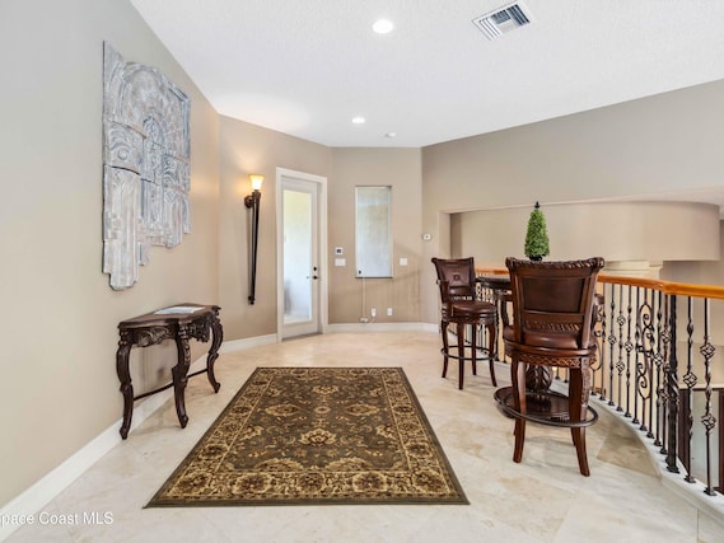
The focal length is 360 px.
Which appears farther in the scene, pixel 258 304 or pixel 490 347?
pixel 258 304

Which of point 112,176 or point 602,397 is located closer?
point 112,176

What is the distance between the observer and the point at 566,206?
524 cm

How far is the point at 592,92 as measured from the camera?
3997 millimetres

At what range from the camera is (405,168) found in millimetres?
5824

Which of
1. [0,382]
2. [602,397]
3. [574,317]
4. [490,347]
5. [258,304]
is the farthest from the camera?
[258,304]

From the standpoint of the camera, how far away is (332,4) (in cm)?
250

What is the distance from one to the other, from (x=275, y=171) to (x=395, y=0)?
287 centimetres

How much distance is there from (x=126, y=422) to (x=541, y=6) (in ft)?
13.2

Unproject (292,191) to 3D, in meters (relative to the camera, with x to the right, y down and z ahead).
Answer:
(-1.04, -1.17, 5.22)

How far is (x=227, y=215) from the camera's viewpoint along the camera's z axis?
175 inches

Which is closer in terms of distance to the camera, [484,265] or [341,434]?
[341,434]

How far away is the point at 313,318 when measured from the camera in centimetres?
550

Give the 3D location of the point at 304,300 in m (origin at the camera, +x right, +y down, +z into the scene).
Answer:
(-0.88, 0.44, 5.40)

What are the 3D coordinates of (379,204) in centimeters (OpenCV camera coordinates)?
(28, -109, 584)

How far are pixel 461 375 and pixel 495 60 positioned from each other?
286 cm

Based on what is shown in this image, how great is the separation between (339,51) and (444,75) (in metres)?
1.12

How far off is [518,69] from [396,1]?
1563 millimetres

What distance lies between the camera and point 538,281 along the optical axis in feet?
6.80

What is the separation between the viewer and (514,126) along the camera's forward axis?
5.04 m

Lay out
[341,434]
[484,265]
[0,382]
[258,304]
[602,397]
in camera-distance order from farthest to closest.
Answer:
[484,265], [258,304], [602,397], [341,434], [0,382]

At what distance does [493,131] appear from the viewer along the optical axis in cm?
523

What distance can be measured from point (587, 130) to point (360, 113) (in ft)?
9.14
